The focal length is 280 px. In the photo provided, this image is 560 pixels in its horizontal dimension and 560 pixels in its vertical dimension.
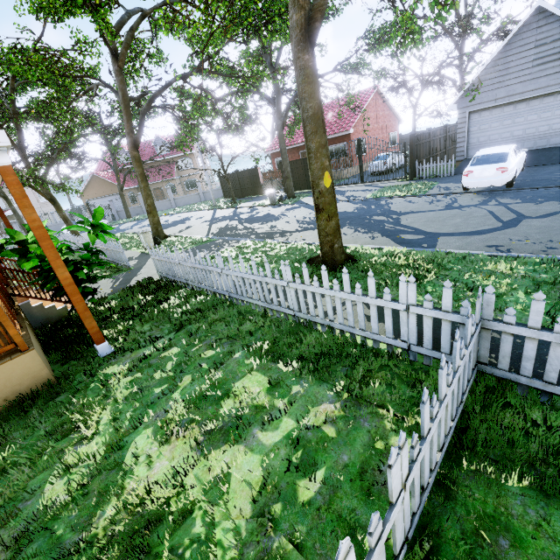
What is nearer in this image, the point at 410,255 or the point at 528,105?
the point at 410,255

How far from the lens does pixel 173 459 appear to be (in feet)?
9.74

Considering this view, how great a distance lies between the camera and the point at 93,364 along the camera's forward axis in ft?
16.5

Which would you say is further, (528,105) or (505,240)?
(528,105)

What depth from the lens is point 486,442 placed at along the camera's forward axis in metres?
2.57

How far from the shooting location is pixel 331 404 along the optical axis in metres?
3.21

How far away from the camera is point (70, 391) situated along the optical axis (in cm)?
426

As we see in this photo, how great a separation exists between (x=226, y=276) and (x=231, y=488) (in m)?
4.19

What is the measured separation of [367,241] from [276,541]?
26.0 ft

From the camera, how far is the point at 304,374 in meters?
3.78

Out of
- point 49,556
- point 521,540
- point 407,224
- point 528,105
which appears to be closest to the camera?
point 521,540

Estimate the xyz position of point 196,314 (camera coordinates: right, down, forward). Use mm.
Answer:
(-1820, 753, 6098)

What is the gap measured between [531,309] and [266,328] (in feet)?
11.5

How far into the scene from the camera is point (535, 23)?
12688mm

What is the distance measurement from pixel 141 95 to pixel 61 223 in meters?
29.3

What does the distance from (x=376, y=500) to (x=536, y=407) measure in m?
1.74

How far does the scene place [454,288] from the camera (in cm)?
519

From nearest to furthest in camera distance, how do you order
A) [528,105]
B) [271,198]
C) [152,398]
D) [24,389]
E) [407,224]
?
[152,398], [24,389], [407,224], [528,105], [271,198]

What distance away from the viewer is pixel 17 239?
6453mm

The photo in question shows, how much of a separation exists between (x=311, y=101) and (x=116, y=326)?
629 centimetres

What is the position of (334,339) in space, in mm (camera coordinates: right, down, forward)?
(848, 930, 4344)

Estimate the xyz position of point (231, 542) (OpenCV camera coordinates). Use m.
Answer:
(-0.36, 1.96, 2.09)

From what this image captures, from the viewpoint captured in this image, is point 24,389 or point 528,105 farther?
point 528,105
